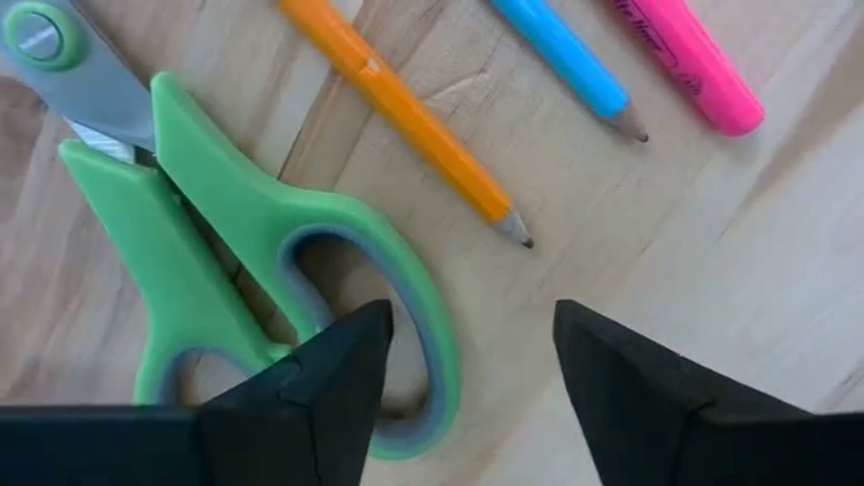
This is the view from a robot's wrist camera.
Operator: Which word wrongly describes where the green-handled scissors is relative to the blue pencil @ (567, 61), right or left?
A. left
B. right
Robot: B
Operator: Which direction should the blue pencil @ (567, 61) be nudged, right or left, to bring it sideways toward the orange pencil @ (407, 123) in the picture?
A. left
B. right
Robot: A
Operator: Suppose the orange pencil @ (407, 123) is dragged straight away from the green-handled scissors. Which way does it move in the camera's view, right or left?
A. right
B. left
Robot: A
Operator: Measuring distance in pixels from the image's bottom edge, which of the green-handled scissors or the orange pencil @ (407, 123) is farther?
A. the green-handled scissors
B. the orange pencil
Robot: B
